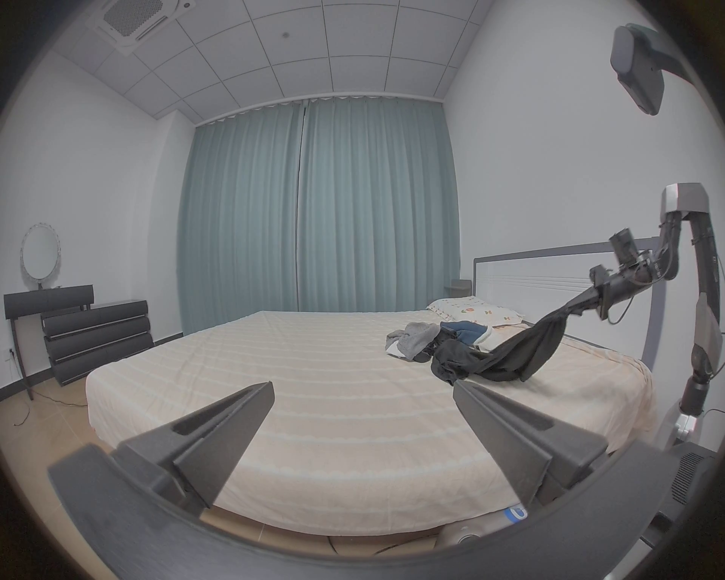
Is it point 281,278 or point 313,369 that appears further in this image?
point 281,278

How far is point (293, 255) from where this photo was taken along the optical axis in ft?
6.201

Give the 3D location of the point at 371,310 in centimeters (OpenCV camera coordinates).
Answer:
(9.3, 21.3, 193.6)

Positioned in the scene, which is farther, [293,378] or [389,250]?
[389,250]

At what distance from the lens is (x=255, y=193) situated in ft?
6.000

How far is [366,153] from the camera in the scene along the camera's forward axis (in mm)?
1825

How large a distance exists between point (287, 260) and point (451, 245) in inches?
67.34

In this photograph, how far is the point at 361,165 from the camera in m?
1.835

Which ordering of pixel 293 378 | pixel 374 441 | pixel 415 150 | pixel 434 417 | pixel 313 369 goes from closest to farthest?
pixel 374 441 < pixel 434 417 < pixel 293 378 < pixel 313 369 < pixel 415 150

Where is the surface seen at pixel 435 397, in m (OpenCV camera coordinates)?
(0.192, 0.282, 0.452)

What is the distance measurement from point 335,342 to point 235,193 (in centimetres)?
205.5

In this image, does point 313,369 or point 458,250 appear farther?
point 458,250

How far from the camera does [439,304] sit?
1.509 meters

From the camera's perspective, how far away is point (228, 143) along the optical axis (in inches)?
69.51

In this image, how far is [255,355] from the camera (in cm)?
71.2

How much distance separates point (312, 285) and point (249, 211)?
3.506 ft

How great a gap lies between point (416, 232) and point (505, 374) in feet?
5.494

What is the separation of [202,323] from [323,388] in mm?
2311

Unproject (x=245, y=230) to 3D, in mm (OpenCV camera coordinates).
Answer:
(-1243, -635, 1861)

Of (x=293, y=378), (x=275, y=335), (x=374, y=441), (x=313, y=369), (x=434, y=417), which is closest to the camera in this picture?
(x=374, y=441)

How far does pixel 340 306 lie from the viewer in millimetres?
1936

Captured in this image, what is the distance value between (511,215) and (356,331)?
1288mm

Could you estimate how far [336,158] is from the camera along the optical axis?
5.978 feet
